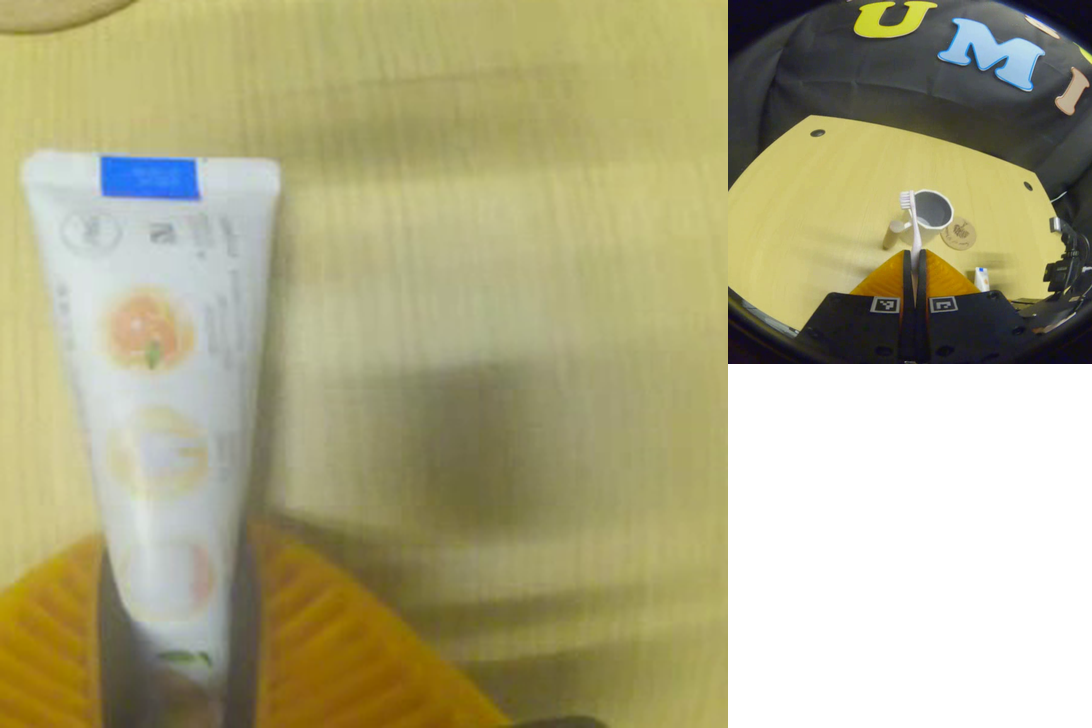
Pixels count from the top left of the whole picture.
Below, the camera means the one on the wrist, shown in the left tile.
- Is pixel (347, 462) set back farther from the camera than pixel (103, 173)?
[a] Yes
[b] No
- a
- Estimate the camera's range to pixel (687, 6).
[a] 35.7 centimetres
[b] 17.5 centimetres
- b
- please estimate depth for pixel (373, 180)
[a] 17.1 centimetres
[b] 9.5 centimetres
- a
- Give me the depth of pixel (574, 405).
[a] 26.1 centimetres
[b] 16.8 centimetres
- b
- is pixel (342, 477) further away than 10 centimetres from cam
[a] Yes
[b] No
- a
